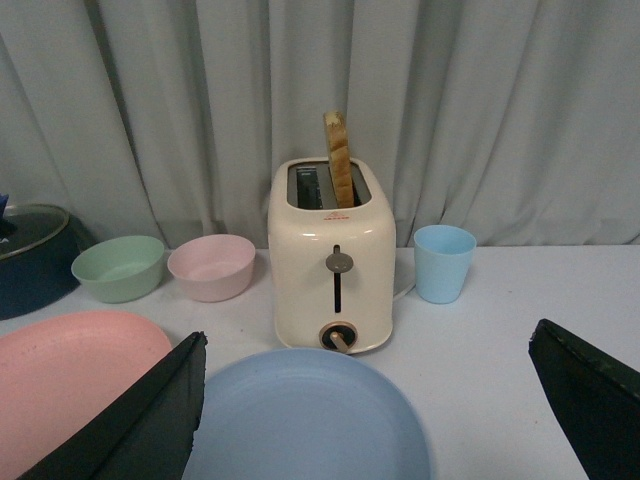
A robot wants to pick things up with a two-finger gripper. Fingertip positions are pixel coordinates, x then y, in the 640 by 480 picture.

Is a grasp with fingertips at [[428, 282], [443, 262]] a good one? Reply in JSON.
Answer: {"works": true}

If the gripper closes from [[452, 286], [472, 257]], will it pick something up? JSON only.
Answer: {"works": true}

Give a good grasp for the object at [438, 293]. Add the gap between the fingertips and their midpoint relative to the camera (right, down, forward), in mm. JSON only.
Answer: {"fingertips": [[404, 259], [478, 273]], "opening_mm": 89, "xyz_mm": [148, 26, 492]}

